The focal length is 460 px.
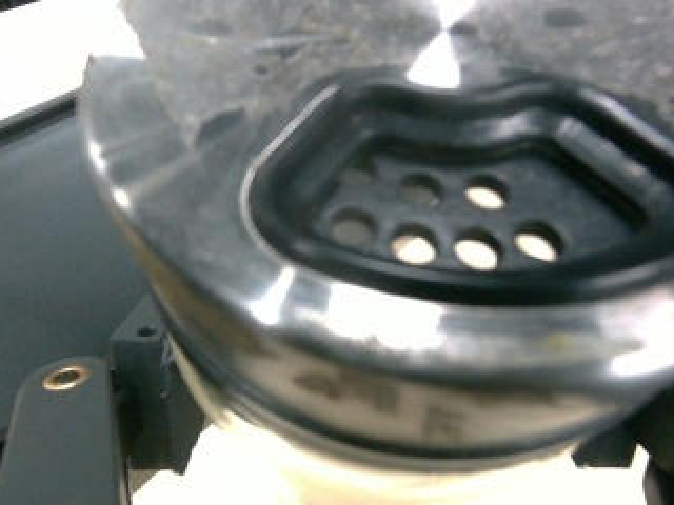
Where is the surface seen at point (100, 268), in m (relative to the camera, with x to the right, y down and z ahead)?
(-0.117, 0.008, 0.220)

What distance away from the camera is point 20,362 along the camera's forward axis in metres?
0.185

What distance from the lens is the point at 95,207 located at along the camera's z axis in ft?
0.794

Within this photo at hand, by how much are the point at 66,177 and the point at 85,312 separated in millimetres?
94

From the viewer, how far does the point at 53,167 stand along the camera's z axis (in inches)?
10.11

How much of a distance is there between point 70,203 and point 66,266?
43 millimetres

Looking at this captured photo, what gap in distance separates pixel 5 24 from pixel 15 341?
0.882ft

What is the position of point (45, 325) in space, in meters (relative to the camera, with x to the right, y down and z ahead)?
(-0.130, 0.032, 0.197)

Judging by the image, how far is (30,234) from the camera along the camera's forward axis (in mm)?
229

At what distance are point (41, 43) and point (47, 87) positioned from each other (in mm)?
54

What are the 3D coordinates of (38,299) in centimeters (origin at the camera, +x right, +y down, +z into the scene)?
(-13.8, 2.2, 20.6)

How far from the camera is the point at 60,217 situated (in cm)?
23.7

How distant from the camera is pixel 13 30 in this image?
32.3cm

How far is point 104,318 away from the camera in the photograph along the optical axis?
0.202 m

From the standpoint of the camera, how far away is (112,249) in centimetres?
22.6

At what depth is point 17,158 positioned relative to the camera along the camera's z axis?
25.8 cm
